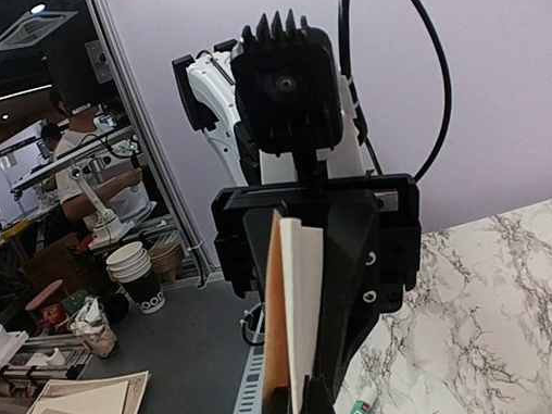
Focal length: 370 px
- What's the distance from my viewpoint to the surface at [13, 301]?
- Estimated at 266cm.
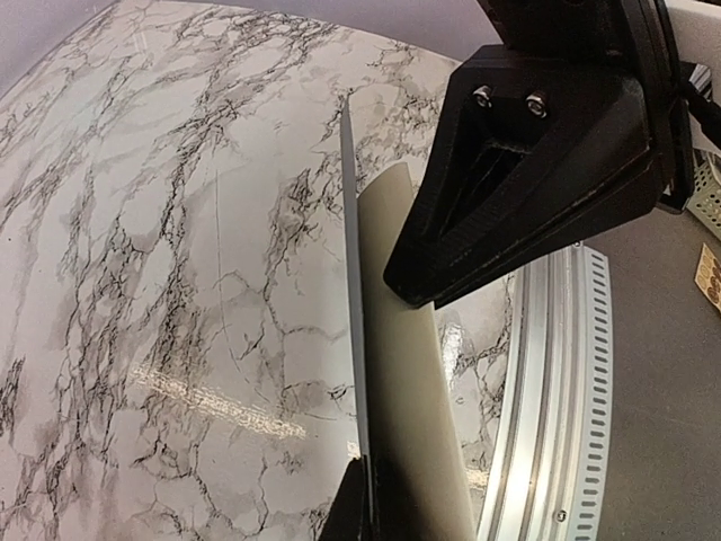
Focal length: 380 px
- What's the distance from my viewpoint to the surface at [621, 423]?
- Estimated at 29cm.
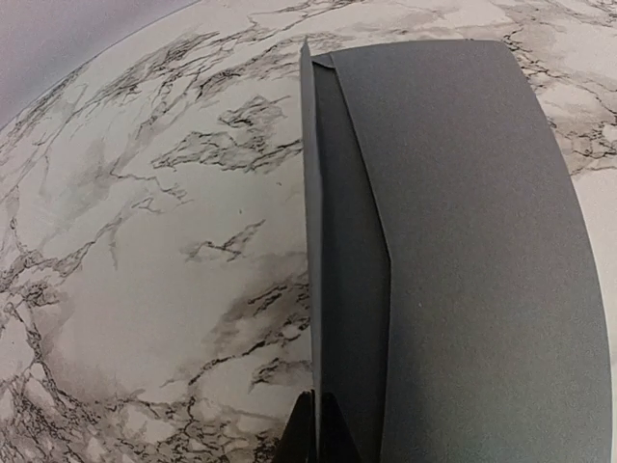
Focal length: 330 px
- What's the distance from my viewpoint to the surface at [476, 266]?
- Estimated at 11cm.
